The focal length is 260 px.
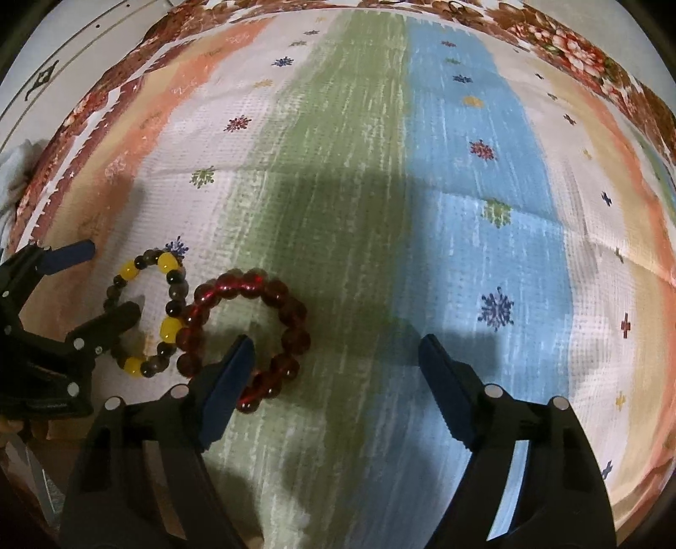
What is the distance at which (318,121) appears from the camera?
0.166m

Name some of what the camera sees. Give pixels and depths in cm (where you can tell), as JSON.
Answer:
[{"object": "cloth", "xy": [464, 178], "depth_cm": 14.3}, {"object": "red bead bracelet", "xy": [292, 338]}]

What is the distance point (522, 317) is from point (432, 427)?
74 millimetres

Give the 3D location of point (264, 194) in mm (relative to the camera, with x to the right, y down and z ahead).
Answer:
(-44, -47, 146)

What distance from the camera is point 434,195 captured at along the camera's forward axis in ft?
0.456

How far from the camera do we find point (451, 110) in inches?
6.54

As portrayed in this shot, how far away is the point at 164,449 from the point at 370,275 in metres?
0.111

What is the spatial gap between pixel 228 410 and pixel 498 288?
0.446ft

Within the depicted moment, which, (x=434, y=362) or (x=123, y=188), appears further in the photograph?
(x=123, y=188)

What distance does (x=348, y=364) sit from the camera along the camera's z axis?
0.113m

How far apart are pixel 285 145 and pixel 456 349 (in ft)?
0.531

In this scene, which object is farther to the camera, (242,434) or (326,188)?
(326,188)

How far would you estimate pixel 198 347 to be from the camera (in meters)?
0.117

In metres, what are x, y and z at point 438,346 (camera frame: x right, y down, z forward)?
(0.040, 0.030, 0.096)

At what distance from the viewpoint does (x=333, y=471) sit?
0.313 feet

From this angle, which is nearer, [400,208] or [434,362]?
[434,362]

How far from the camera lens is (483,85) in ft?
0.597

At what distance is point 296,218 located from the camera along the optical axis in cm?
13.9
